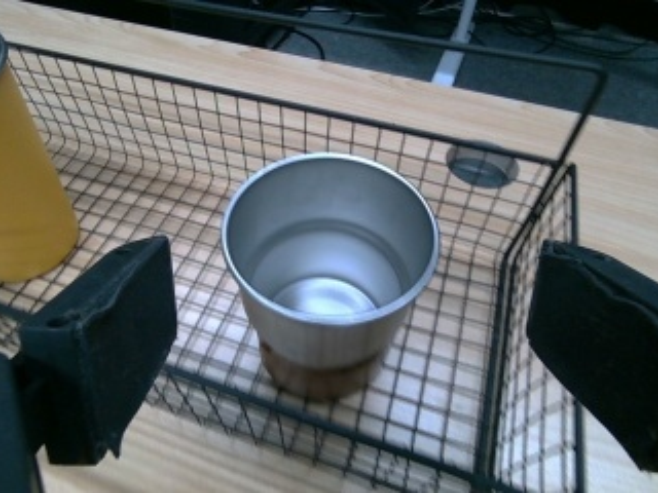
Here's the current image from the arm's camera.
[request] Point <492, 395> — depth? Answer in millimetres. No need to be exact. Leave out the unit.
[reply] 213
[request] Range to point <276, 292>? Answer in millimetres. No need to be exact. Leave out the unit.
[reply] 233
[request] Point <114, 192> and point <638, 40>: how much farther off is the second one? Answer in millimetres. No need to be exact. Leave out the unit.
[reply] 1396
